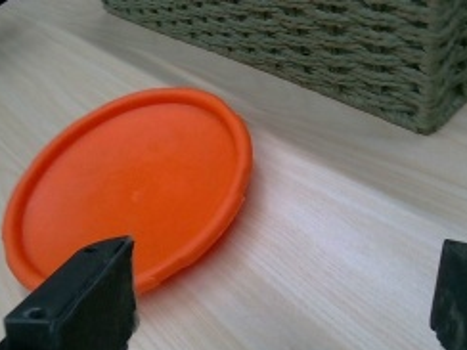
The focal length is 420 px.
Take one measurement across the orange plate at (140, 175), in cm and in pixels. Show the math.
Physical span ≈ 14.6 cm
Edge pixels: (12, 267), (243, 124)
Apparent span = √((243 - 12)² + (267 - 124)²) = 272 px
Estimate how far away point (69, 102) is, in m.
0.35
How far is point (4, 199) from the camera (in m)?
0.30
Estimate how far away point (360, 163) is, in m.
0.21
